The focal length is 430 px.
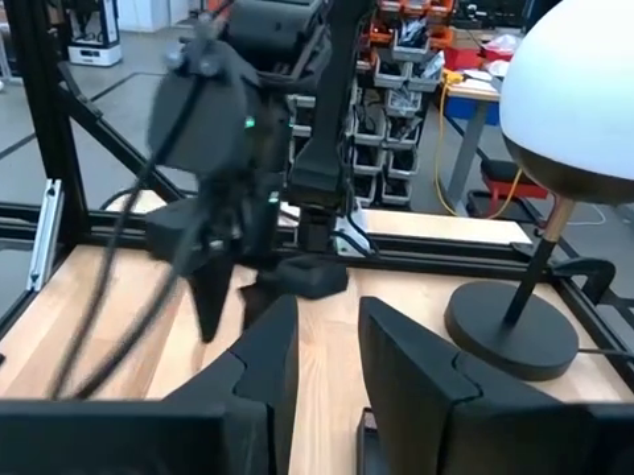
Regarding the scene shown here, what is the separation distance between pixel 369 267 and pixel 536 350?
0.776ft

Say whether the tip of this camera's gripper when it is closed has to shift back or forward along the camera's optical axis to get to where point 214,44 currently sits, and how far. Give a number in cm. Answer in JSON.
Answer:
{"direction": "forward", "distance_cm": 12.3}

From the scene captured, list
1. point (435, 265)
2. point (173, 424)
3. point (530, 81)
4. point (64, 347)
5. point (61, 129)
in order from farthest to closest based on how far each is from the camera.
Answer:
point (435, 265) → point (61, 129) → point (64, 347) → point (530, 81) → point (173, 424)

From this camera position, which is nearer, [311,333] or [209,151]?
[209,151]

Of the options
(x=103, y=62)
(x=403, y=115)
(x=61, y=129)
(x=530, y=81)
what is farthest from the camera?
(x=103, y=62)

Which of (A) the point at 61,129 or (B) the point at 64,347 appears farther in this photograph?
(A) the point at 61,129

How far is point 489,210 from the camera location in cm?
242.2

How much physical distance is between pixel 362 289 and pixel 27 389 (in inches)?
16.12

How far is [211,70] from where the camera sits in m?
0.229

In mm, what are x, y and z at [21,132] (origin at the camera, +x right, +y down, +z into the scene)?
(-2188, -780, 2958)

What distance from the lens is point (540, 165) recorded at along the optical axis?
394 mm

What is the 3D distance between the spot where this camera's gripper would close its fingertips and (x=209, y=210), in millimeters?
177

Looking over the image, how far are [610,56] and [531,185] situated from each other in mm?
2137

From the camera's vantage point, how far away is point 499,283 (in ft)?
1.959

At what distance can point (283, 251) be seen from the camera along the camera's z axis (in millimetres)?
624

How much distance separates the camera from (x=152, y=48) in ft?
17.128

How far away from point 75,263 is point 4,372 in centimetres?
19.0

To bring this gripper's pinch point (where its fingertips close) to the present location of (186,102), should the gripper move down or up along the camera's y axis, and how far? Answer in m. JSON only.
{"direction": "up", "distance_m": 0.096}

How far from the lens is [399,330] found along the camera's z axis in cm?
8.4

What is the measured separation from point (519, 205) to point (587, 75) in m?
2.381

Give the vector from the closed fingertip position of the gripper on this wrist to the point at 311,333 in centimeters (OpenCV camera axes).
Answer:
(-1.0, 9.7, 40.2)

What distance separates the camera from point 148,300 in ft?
1.720

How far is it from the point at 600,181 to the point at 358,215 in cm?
35.6

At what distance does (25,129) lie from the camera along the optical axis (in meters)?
3.010

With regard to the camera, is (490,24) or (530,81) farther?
(490,24)

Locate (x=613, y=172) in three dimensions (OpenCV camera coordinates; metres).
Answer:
(0.236, -0.052, 0.354)

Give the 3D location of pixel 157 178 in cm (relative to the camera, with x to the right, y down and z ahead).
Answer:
(-21.3, -7.9, 55.2)
